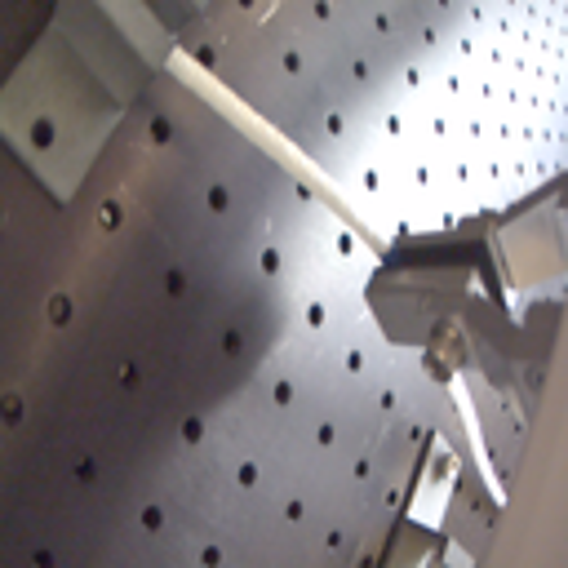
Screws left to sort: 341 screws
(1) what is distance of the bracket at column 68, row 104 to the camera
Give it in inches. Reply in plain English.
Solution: The picture puts the bracket at column 68, row 104 at a depth of 4.4 inches.
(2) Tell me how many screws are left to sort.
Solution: 341 screws
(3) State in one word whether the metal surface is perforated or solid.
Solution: Perforated
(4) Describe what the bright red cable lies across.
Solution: The cable is white, not red, and it lies across a metal surface dotted with holes.
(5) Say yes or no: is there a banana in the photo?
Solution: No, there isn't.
